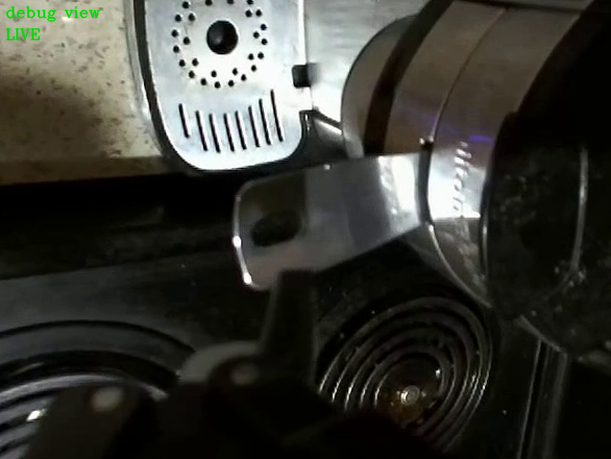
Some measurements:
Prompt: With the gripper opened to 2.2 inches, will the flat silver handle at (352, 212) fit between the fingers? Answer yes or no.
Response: yes

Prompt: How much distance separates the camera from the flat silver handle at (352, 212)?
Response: 7.4 inches

